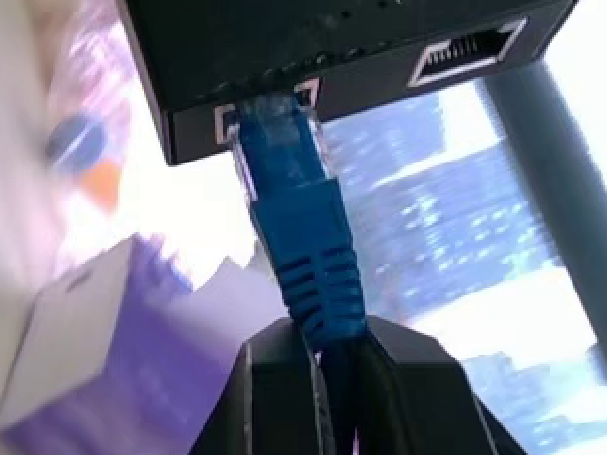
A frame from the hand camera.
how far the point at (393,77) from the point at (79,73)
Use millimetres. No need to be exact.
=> Going straight from the point at (393,77) to the point at (79,73) covers 372 mm.
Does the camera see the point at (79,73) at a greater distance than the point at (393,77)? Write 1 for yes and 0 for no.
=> 1
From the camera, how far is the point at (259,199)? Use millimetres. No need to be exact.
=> From the viewpoint of this photo, the point at (259,199) is 90 mm away.
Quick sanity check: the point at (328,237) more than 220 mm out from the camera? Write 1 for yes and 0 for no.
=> 0
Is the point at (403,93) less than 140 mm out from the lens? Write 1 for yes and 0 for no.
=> 1
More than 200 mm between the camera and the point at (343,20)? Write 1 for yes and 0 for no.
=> 0
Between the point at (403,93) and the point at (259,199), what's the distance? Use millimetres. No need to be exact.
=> The vector from the point at (403,93) to the point at (259,199) has a length of 29 mm.
